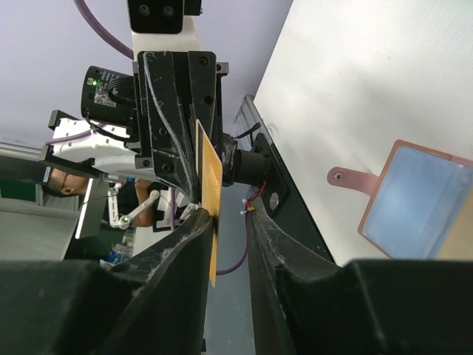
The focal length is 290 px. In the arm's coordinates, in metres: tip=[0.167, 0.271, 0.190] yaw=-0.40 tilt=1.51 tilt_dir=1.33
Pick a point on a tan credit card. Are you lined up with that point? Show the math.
Tan credit card: pixel (208, 162)
Going straight down, the gripper lands at: (463, 248)
Offset right in the image ≈ 0.013 m (measured in the arm's xy plane; from this camera angle, the point appears left of the landing spot)
Offset up in the image ≈ 0.018 m
Image right, in the arm's axes = (cos(yaw), sin(yaw)) = (cos(-0.40), sin(-0.40)) = (0.921, -0.389)
Image up, in the arm's axes = (-sin(yaw), cos(yaw)) = (0.389, 0.921)
Move = offset right × image right + offset up × image up = 0.013 × (0.921, -0.389) + 0.018 × (0.389, 0.921) = (0.019, 0.012) m
Goal = tip + move = (0.167, 0.271) + (0.019, 0.012) = (0.186, 0.283) m
Length of the move = √(0.019² + 0.012²) = 0.022 m
Lined up (within 0.02 m)? 0.022 ≥ 0.02, so no
